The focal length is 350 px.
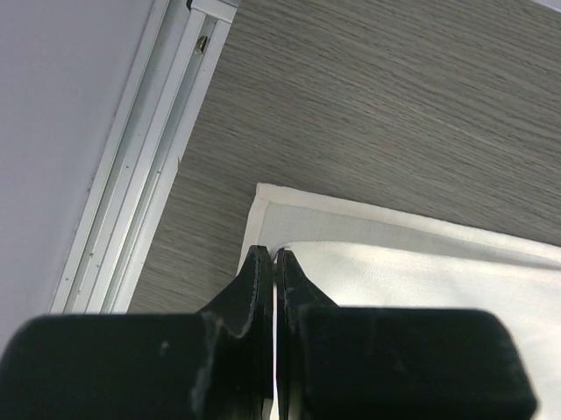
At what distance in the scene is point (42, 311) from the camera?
25.5cm

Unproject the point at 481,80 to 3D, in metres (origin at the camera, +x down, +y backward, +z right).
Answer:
(-0.077, -0.201, 0.118)

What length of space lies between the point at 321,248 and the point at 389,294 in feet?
0.169

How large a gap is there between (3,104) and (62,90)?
0.116ft

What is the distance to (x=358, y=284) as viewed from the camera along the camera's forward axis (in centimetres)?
21.4

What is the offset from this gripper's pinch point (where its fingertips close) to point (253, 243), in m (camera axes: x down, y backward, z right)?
(0.002, -0.068, -0.014)

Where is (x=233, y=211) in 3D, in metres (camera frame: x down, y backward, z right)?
(0.000, -0.215, -0.030)

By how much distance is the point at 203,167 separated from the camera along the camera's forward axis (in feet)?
0.697

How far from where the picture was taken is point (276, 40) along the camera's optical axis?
0.663 ft

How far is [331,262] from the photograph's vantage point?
21.3 centimetres

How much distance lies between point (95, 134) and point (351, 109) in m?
0.167

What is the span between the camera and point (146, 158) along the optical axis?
24.7 cm

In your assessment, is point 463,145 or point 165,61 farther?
point 165,61

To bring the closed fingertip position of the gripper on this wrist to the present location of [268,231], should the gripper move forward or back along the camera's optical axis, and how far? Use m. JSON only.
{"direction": "forward", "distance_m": 0.067}

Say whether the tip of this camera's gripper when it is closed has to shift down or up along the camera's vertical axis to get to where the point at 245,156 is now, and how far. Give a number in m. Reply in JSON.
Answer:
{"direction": "up", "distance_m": 0.052}

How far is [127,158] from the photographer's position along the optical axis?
249 mm

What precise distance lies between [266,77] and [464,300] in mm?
184

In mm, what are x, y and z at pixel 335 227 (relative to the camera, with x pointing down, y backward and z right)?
(10, -215, 34)

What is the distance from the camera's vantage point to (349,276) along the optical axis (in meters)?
0.213

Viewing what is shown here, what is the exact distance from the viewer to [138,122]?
24.1cm

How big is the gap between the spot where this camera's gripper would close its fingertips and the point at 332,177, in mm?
81

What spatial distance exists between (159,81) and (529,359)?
0.303 m

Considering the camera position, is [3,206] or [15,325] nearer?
[3,206]

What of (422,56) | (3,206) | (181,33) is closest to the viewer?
(3,206)

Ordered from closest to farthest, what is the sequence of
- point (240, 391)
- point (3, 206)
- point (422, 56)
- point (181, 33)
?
1. point (240, 391)
2. point (3, 206)
3. point (422, 56)
4. point (181, 33)

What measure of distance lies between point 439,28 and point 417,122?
0.055 m
